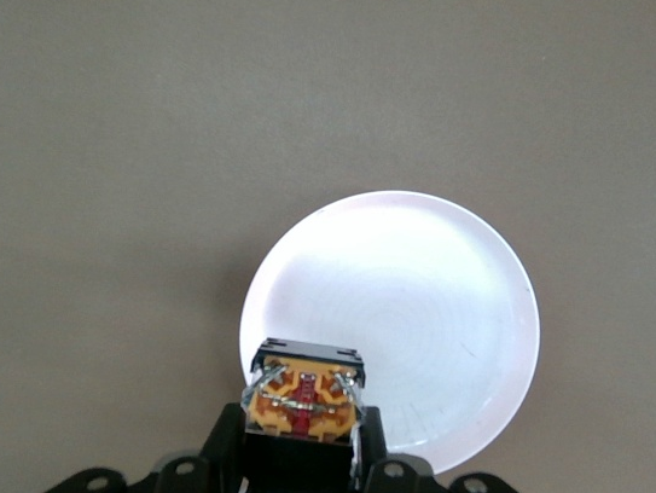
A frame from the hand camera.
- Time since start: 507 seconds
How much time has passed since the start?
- 507 seconds have passed since the start.
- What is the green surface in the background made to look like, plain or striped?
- It's plain, but greyish brown, not green.
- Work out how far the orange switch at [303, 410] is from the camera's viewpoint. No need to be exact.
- I'd estimate 142 mm.
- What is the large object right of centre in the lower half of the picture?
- A round white plate
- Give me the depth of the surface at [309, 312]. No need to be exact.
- 296 mm.
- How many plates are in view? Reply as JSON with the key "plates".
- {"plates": 1}
